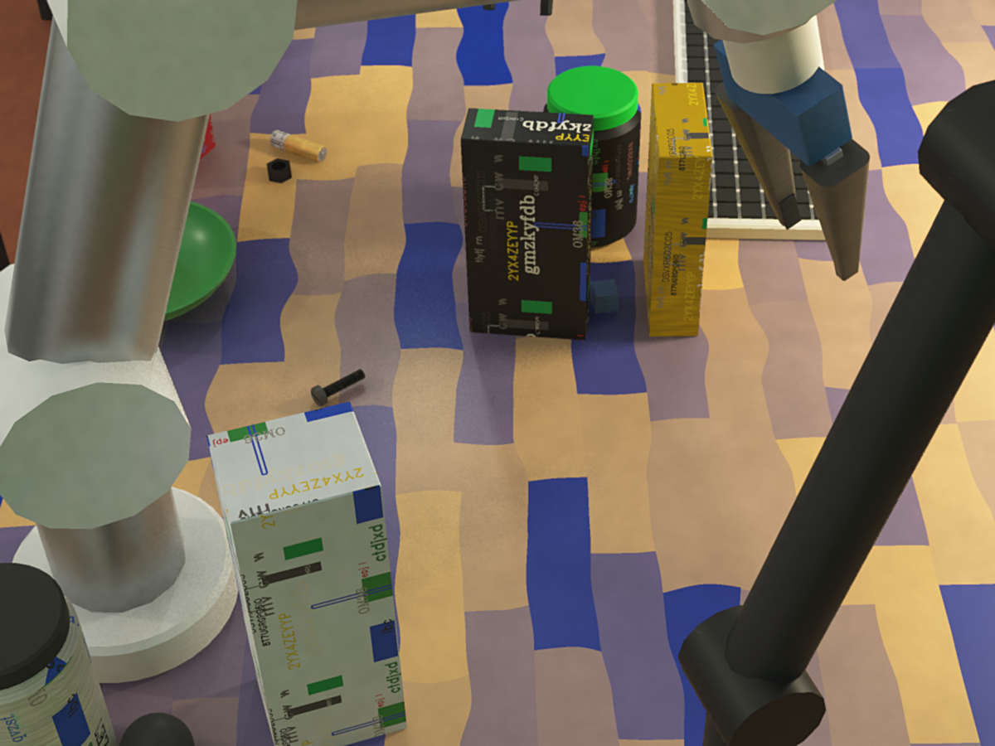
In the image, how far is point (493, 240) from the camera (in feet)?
3.83

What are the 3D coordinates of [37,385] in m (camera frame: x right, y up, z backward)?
(-0.240, -0.007, -0.860)

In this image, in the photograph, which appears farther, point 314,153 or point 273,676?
point 314,153

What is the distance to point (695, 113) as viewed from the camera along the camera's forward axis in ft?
3.76

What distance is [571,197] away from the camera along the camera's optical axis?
1131 mm

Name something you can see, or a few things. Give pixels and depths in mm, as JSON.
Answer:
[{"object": "battery", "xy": [298, 146], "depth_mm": 1388}, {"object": "bolt", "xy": [335, 387], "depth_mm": 1177}]

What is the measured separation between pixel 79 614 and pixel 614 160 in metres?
0.52

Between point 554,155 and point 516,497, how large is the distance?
0.760 ft

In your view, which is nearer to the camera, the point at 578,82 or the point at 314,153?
the point at 578,82

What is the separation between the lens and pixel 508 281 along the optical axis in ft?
3.91

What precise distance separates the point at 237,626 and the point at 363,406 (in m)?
0.21

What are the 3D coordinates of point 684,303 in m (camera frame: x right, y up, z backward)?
(0.136, 0.050, -1.200)

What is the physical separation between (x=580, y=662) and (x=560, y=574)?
0.07 meters

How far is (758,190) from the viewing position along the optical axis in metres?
1.32

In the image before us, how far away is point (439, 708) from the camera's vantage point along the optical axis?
3.243 feet

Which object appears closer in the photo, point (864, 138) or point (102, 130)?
point (102, 130)

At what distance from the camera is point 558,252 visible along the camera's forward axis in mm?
1166

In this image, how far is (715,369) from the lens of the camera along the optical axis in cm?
119.6
